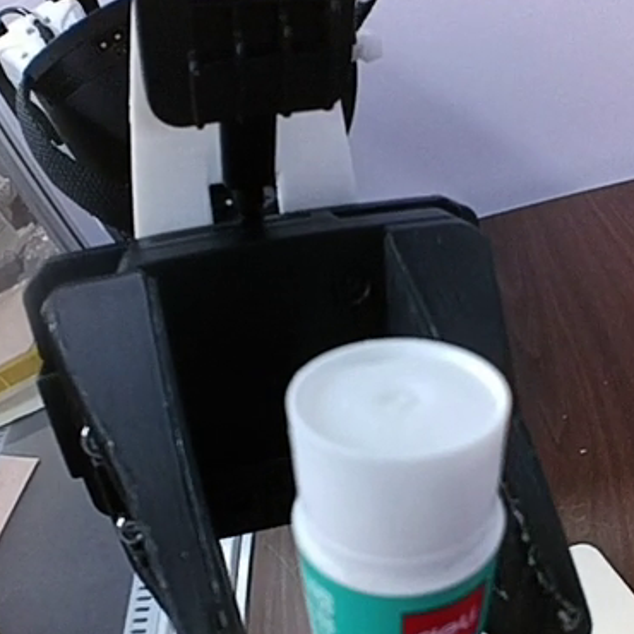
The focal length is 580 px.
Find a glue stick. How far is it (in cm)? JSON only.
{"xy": [396, 418], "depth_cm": 5.1}
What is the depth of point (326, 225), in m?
0.109
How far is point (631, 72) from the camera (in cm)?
61.9
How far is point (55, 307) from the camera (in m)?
0.085
